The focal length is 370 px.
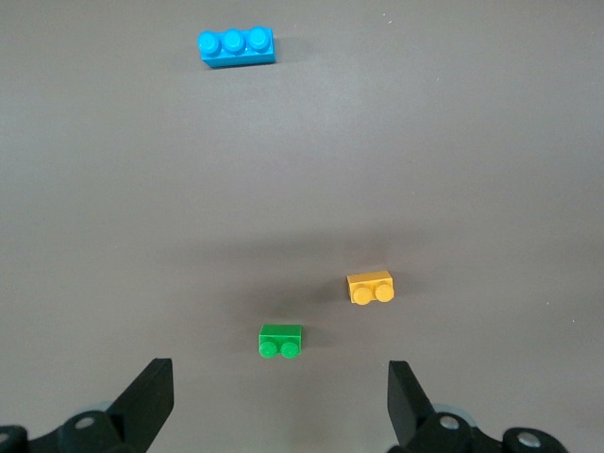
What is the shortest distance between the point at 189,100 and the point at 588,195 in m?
0.594

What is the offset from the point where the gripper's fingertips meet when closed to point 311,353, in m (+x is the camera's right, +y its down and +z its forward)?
(0.022, 0.135, 0.424)

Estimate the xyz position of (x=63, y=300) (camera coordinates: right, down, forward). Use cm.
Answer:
(-38.2, 11.1, 57.4)

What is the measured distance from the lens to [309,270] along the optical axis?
560mm

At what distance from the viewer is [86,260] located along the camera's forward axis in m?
0.560

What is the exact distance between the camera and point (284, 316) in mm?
576

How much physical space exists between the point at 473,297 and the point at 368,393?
0.229 m

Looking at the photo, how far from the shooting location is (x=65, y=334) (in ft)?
1.921

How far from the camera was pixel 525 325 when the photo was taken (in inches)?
22.60

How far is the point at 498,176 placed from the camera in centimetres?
52.9

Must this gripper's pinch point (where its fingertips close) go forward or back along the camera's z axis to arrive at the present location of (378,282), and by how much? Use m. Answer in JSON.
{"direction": "forward", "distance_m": 0.360}

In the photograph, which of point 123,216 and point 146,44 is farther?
point 123,216

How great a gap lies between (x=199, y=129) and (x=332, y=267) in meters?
0.280

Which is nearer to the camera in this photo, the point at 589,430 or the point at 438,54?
the point at 438,54

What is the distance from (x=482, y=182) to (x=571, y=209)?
0.464ft

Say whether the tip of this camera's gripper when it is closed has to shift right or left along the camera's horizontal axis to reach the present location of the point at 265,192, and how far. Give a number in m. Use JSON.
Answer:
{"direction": "left", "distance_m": 0.047}

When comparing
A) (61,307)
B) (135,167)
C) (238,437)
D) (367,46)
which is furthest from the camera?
(238,437)

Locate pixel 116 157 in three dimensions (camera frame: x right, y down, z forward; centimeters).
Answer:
(-27.4, -10.7, 52.8)

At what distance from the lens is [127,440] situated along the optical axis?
0.293 ft

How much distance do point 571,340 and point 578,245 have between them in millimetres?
155

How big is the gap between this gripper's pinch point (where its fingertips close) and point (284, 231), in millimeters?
389

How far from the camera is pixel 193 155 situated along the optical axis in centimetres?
52.7

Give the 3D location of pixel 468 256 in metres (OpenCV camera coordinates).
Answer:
(0.248, 0.039, 0.553)

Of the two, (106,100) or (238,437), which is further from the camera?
(238,437)

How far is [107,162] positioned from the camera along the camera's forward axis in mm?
530

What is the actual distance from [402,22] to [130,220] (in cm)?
47.8

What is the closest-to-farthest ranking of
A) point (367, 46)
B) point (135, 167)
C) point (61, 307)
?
point (367, 46) → point (135, 167) → point (61, 307)
